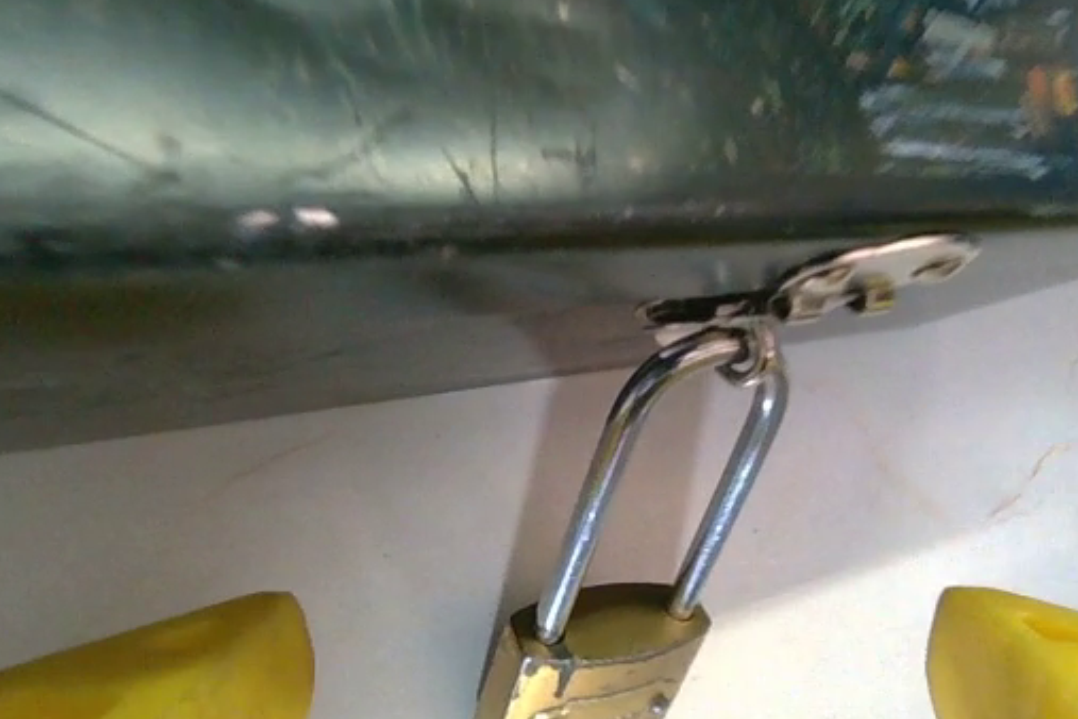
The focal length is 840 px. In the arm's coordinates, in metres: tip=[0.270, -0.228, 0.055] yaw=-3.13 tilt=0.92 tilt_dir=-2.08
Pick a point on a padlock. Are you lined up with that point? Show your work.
Padlock: pixel (587, 675)
Going straight down, the gripper lands at: (544, 629)
Offset right in the picture ~ 0.006 m
Offset up in the picture ~ -0.006 m
Picture right, in the arm's axes = (cos(yaw), sin(yaw)) = (cos(-3.13), sin(-3.13)) = (-1.000, -0.012)
Picture up, in the arm's axes = (-sin(yaw), cos(yaw)) = (0.012, -1.000)
Move = offset right * picture right + offset up * picture up = 0.006 * (-1.000, -0.012) + (-0.006) * (0.012, -1.000) = (-0.006, 0.006) m
New position = tip + move = (0.270, -0.228) + (-0.006, 0.006) = (0.264, -0.222) m
Length of the move = sqrt((-0.006)**2 + 0.006**2) = 0.008 m
Lined up (within 0.02 m)? 0.008 < 0.02, so yes
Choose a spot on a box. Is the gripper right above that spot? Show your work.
Box: pixel (458, 26)
Going straight down, the gripper lands at: (544, 629)
Offset right in the picture ~ -0.040 m
Offset up in the picture ~ 0.036 m
Picture right, in the arm's axes = (cos(yaw), sin(yaw)) = (cos(-3.13), sin(-3.13)) = (-1.000, -0.012)
Picture up, in the arm's axes = (-sin(yaw), cos(yaw)) = (0.012, -1.000)
Move = offset right * picture right + offset up * picture up = -0.040 * (-1.000, -0.012) + 0.036 * (0.012, -1.000) = (0.040, -0.036) m
New position = tip + move = (0.270, -0.228) + (0.040, -0.036) = (0.310, -0.264) m
Length of the move = sqrt(0.040**2 + (-0.036)**2) = 0.054 m
Lined up (within 0.02 m)? 0.054 >= 0.02, so no
